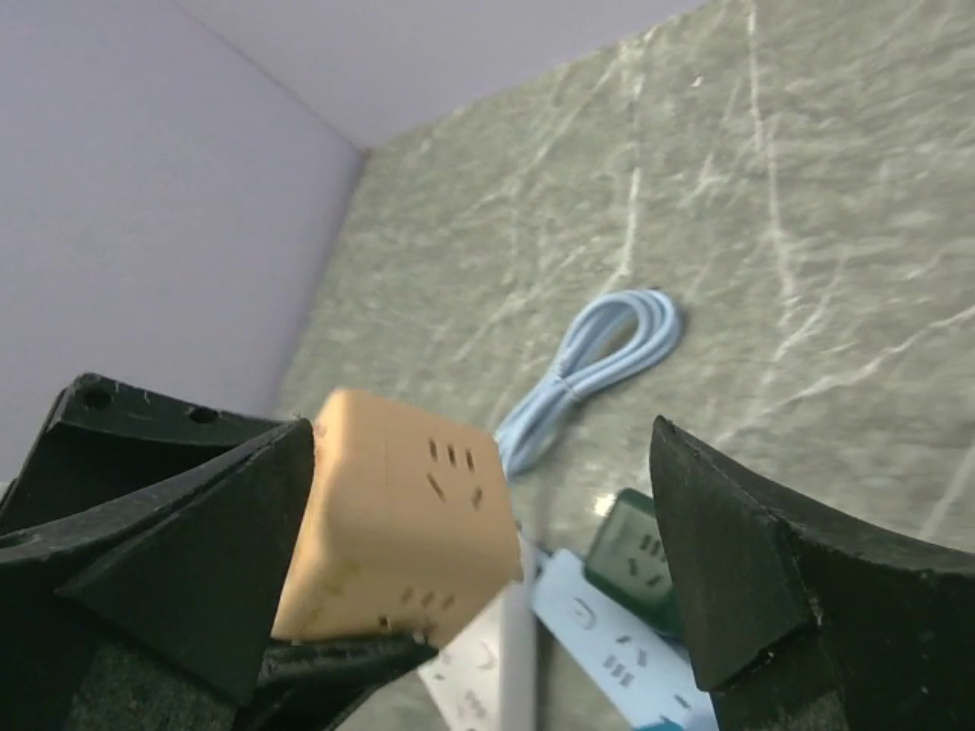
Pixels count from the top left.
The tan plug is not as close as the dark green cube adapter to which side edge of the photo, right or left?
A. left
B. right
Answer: B
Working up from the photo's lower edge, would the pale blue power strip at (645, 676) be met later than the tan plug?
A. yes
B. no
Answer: B
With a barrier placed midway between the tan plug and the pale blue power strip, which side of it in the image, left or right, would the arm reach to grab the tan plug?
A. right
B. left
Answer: B
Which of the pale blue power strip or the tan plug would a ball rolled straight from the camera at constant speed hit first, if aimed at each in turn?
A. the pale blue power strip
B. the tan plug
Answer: B
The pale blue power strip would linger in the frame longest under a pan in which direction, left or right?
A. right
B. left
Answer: A
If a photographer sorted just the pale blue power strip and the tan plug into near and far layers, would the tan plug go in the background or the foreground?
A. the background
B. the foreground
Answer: B
